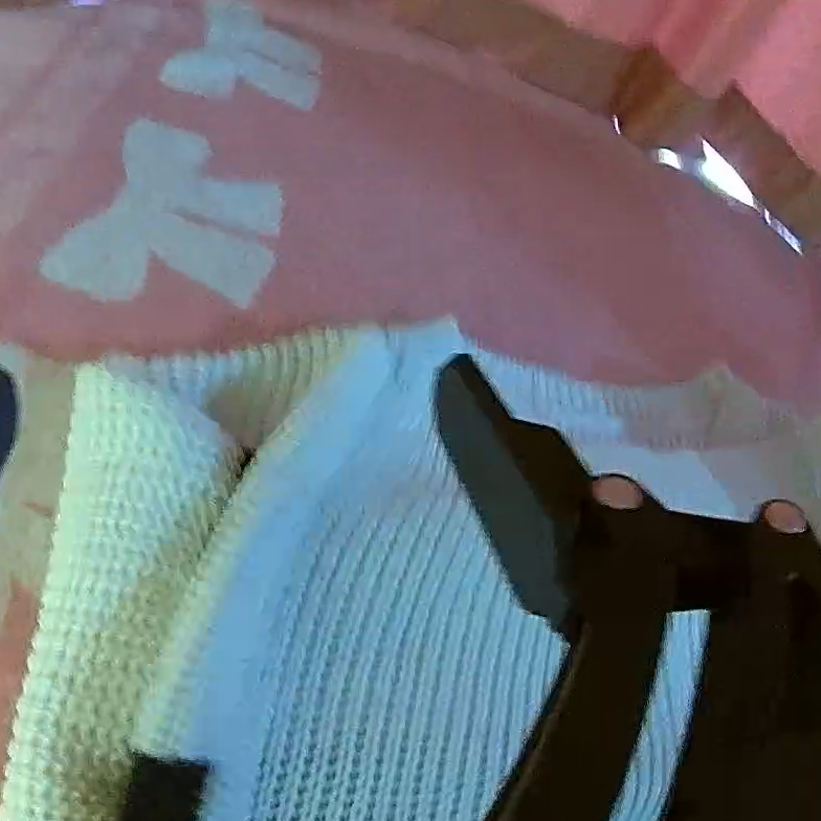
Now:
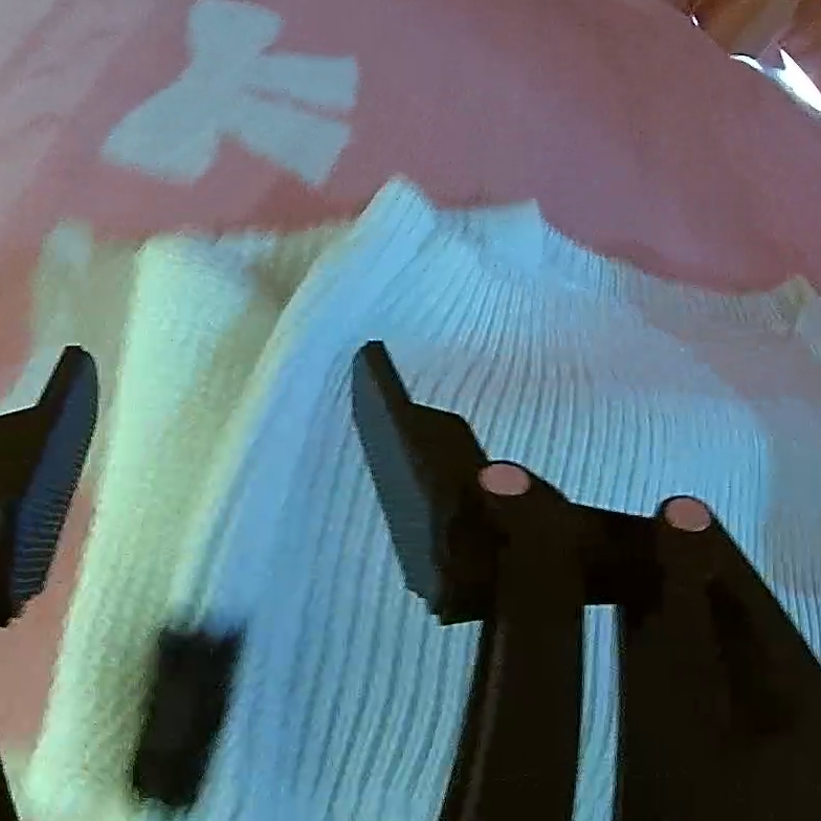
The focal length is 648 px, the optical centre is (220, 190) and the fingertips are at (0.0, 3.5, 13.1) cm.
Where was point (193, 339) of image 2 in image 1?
[129, 455]
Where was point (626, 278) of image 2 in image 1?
[547, 382]
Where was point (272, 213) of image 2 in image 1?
[200, 336]
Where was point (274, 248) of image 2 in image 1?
[205, 369]
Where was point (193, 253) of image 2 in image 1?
[128, 372]
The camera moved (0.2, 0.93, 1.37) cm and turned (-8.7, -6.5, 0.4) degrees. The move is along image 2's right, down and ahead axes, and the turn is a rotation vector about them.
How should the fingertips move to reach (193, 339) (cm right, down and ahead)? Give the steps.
Same point in image 1: (129, 455)
Lens distortion: too large to triangulate
Depth: about 18.4 cm
Right of the camera = (x - centre x) * depth / focal length = (193 - 220) * 18.4 / 648 = -0.8 cm
Down from the camera = (y - centre y) * depth / focal length = (339 - 190) * 18.4 / 648 = 4.2 cm
Offset = (right, down, depth) - fingertips = (-0.8, 4.2, 18.4) - (0.0, 3.5, 13.1) = (-0.8, 0.7, 5.3) cm
Between the fingers? no
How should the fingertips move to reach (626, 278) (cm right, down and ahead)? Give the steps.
Same point in image 1: (547, 382)
Lens distortion: too large to triangulate
Depth: about 23.4 cm
Right of the camera: about 17.2 cm
Down from the camera: about 3.7 cm
Offset = (right, down, depth) - fingertips = (17.2, 3.7, 23.4) - (0.0, 3.5, 13.1) = (17.2, 0.2, 10.3) cm
Between the fingers? no
